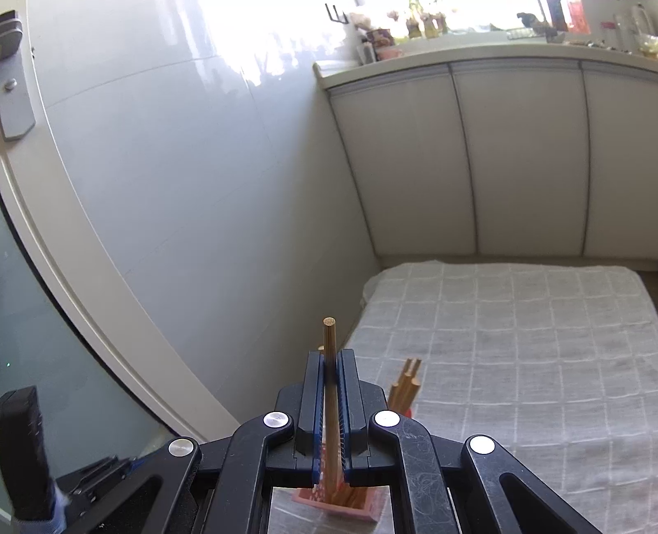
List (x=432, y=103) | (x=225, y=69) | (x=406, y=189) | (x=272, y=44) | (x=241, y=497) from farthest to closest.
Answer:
(x=406, y=189) → (x=432, y=103) → (x=272, y=44) → (x=225, y=69) → (x=241, y=497)

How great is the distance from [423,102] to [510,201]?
38.0 centimetres

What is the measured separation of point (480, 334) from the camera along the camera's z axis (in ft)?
1.44

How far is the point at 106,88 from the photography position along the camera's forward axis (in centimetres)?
30.0

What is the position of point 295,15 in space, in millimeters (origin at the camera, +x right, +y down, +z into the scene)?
(-102, -764, 649)

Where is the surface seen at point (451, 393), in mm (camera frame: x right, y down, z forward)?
(166, 159, 378)

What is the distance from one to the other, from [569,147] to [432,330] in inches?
26.39

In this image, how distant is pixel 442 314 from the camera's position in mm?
501

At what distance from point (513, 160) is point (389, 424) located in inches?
34.85

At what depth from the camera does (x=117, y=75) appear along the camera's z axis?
0.31 m

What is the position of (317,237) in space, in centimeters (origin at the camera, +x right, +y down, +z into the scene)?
(-3.4, -10.3, 79.1)

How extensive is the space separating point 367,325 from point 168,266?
351 millimetres

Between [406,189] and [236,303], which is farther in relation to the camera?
[406,189]

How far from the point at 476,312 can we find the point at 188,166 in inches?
21.42

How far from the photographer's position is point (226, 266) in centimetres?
54.3

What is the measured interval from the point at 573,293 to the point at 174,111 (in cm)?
75.6

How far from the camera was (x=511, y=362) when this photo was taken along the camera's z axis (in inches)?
14.87

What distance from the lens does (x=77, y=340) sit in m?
0.23

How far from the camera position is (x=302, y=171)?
0.73 meters

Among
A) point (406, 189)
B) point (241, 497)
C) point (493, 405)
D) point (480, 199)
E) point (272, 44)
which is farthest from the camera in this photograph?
point (406, 189)

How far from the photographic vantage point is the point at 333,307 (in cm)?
87.2

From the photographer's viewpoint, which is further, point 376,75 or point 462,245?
point 462,245
